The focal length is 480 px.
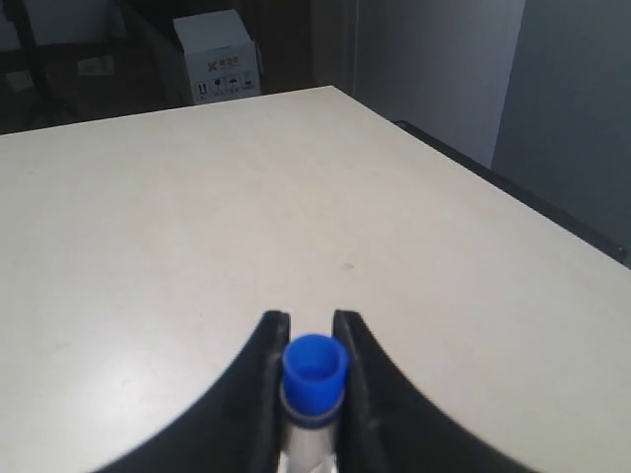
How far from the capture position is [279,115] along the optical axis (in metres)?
0.642

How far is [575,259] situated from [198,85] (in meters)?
1.172

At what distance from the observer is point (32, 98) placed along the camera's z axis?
1.418 meters

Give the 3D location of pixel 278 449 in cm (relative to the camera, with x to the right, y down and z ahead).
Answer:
(-0.7, 4.4, 9.3)

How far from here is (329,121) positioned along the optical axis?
0.626m

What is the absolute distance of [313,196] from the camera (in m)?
0.466

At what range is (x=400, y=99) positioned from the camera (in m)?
1.213

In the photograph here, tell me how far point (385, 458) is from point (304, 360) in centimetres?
3.4

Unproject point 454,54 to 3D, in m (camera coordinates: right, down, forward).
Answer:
(0.278, -0.323, 0.974)

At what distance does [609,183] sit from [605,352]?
0.479 m

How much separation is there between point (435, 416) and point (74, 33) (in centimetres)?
170.8

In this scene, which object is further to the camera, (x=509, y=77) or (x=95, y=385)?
(x=509, y=77)

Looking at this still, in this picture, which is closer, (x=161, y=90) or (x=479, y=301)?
(x=479, y=301)

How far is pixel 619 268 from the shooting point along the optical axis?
0.374 m

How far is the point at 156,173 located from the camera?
0.506m

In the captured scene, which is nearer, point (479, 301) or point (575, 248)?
point (479, 301)

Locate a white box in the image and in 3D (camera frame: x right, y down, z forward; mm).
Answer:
(219,57), at (-262, -441, 1349)

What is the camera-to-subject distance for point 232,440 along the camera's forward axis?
0.066 meters
